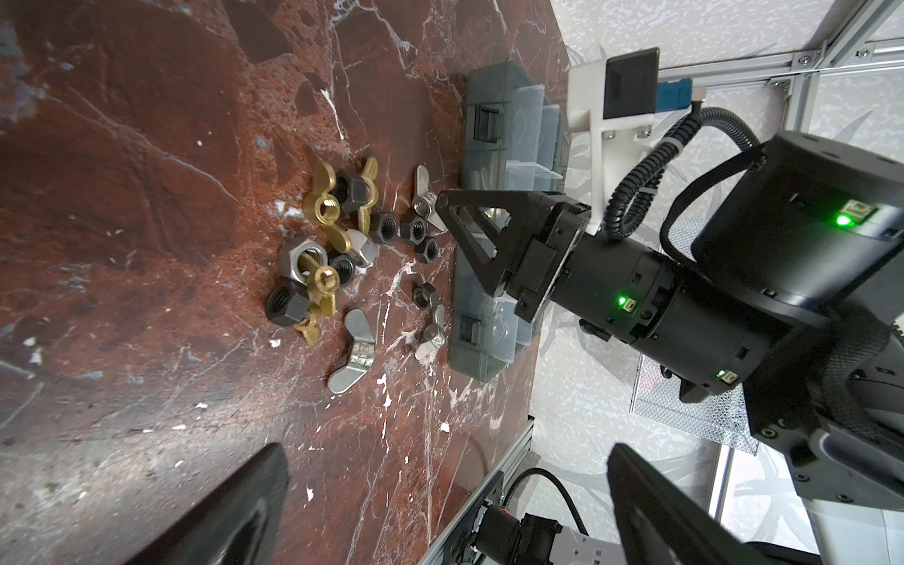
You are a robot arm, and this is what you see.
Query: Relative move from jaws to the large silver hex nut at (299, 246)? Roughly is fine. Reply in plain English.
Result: Should be 8cm left, 3cm up and 10cm forward.
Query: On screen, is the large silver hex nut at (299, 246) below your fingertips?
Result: No.
